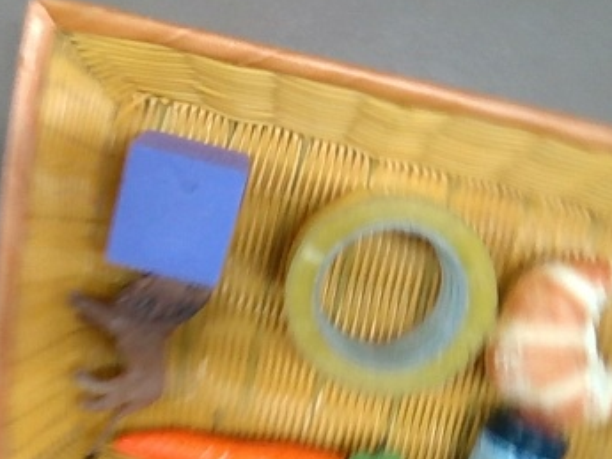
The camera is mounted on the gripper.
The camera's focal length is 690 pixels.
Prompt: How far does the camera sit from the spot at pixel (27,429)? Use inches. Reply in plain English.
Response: Seen from the camera, the spot at pixel (27,429) lies at a depth of 14.7in.

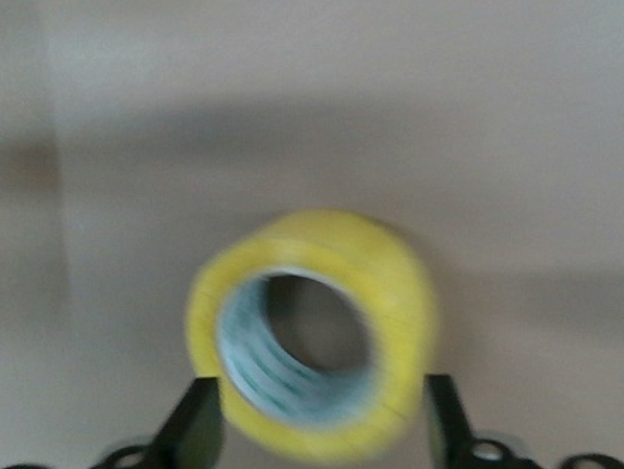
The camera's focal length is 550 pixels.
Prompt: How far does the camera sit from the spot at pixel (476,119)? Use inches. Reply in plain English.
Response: Seen from the camera, the spot at pixel (476,119) lies at a depth of 9.4in.

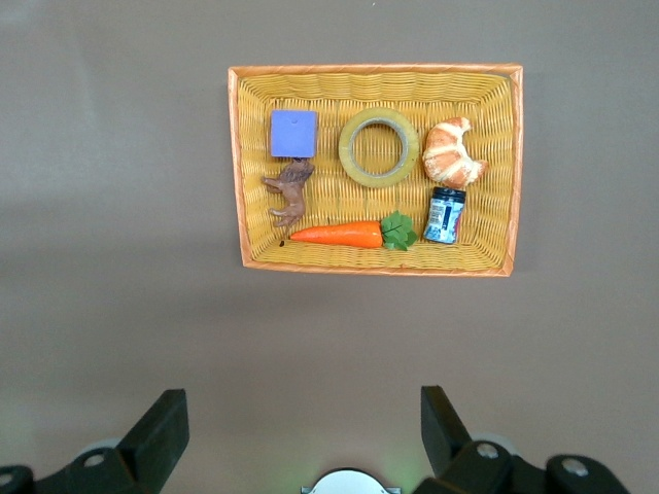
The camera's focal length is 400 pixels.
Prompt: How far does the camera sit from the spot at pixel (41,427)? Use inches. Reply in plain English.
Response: Seen from the camera, the spot at pixel (41,427) lies at a depth of 29.6in.

